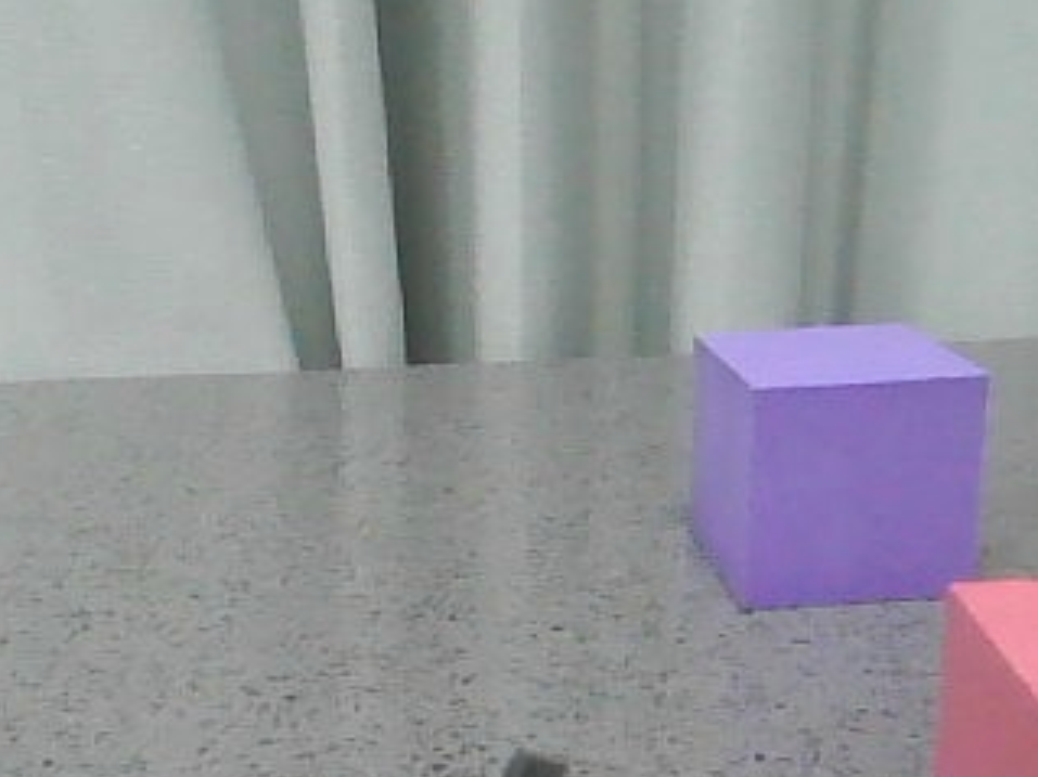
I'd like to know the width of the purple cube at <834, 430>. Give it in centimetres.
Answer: 7.8 cm.
